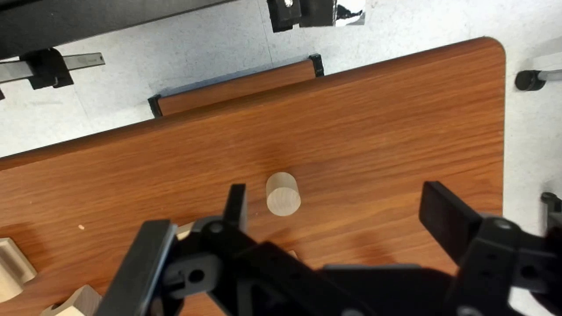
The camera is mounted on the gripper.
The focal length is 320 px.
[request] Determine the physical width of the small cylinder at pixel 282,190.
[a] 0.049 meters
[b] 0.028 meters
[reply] b
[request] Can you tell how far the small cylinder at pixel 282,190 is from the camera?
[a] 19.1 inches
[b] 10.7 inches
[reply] b
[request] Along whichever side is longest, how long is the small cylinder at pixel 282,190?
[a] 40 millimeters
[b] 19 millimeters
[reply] a
